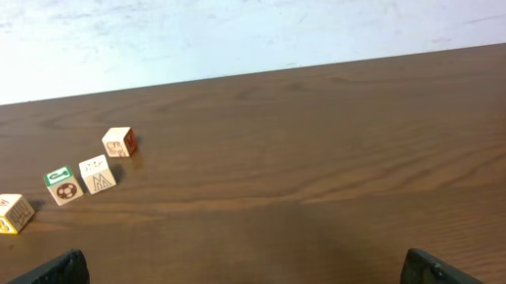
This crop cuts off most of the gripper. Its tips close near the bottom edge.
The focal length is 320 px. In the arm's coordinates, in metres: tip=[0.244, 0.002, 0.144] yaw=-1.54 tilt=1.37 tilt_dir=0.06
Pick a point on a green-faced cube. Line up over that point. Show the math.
Green-faced cube: at (62, 185)
Spot straight below the gripper: below the image
Offset right in the image ≈ -0.216 m
Offset up in the image ≈ 0.209 m
Image right, in the arm's axes = (cos(yaw), sin(yaw)) = (cos(-1.54), sin(-1.54)) = (0.031, -1.000)
Image up, in the arm's axes = (-sin(yaw), cos(yaw)) = (1.000, 0.031)
Move = offset right · image right + offset up · image up = -0.216 · (0.031, -1.000) + 0.209 · (1.000, 0.031) = (0.202, 0.222) m
Target = tip + move = (0.244, 0.002) + (0.202, 0.222) = (0.446, 0.224) m
Length of the move = √(0.202² + 0.222²) = 0.300 m
Lined up before moving (within 0.02 m)? 0.300 ≥ 0.02, so no
